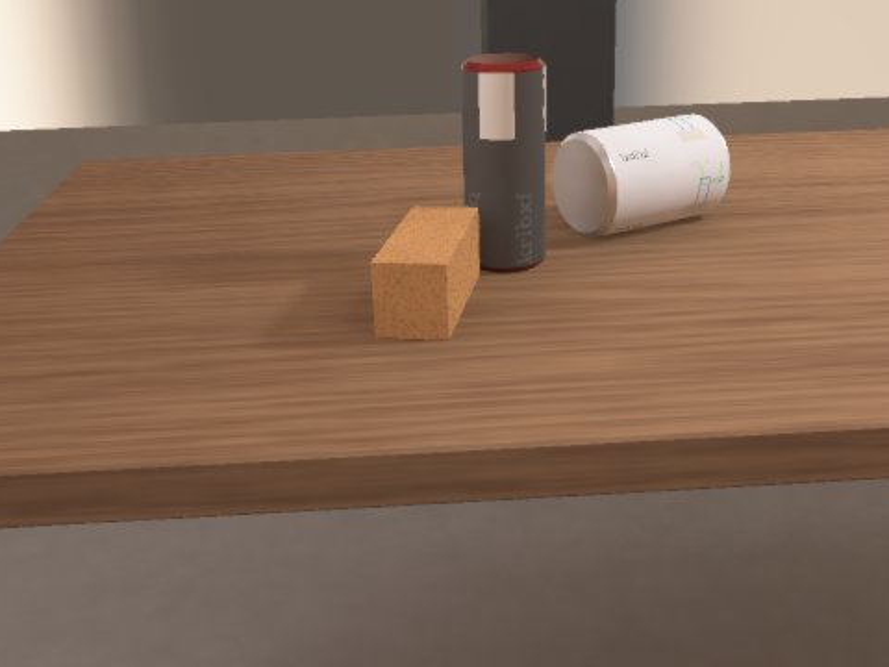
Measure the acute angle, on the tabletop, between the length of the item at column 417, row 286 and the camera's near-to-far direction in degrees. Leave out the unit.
11

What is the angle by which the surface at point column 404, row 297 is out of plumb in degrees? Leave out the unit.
0

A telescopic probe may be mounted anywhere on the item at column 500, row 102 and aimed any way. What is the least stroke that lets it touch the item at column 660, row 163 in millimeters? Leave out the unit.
47

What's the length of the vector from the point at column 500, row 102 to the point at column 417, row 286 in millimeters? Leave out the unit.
145

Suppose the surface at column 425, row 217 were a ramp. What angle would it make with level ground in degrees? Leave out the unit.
0

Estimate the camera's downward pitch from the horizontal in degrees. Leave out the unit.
22

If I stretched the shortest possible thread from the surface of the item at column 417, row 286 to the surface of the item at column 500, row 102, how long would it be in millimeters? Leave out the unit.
6

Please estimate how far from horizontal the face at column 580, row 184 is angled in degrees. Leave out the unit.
90

